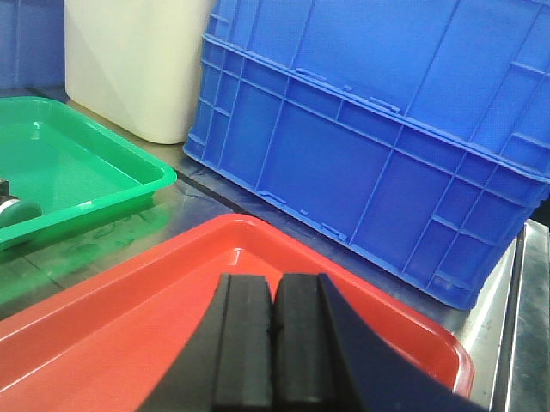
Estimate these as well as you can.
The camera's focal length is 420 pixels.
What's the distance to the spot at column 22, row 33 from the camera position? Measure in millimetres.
610 mm
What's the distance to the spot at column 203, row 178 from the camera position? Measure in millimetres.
559 mm
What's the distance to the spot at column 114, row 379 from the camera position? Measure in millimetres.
278 mm
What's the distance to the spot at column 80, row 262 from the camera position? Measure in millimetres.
366 mm
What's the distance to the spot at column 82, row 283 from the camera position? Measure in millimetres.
302 mm
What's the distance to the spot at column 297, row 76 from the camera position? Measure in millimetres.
472 mm
